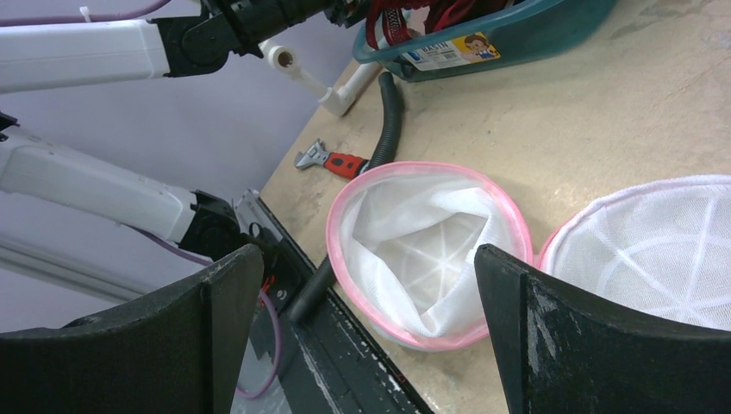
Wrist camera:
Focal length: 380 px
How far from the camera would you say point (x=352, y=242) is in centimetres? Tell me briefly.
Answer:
The camera is separated from point (x=352, y=242) by 35.2 centimetres.
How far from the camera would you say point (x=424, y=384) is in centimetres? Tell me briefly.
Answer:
The camera is separated from point (x=424, y=384) by 31.1 centimetres.
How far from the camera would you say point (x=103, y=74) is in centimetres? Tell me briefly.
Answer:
The camera is separated from point (x=103, y=74) by 36.9 centimetres.
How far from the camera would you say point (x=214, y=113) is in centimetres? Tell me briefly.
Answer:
The camera is separated from point (x=214, y=113) by 72.5 centimetres.
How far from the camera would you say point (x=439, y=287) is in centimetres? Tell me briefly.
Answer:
The camera is separated from point (x=439, y=287) by 34.3 centimetres.
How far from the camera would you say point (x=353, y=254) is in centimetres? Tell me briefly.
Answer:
The camera is separated from point (x=353, y=254) by 34.5 centimetres.
